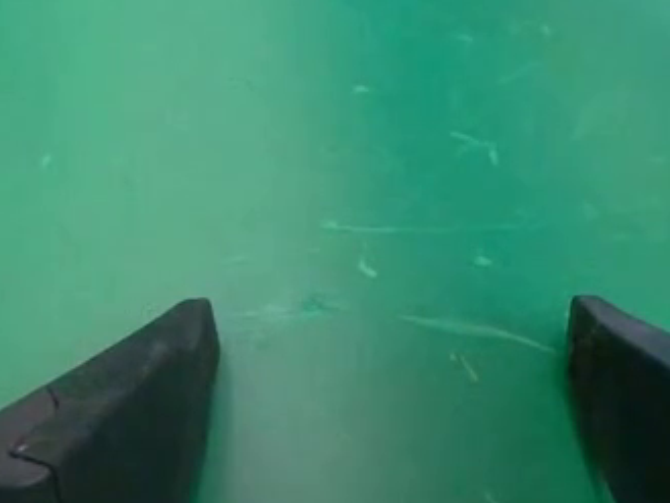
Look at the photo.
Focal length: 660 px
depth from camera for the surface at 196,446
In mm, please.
97

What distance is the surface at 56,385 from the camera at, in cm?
7.5

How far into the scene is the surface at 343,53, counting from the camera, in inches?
5.6

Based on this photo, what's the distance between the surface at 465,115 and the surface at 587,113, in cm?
2.5

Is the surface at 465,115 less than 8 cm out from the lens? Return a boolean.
false

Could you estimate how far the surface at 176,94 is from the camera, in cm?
13.6

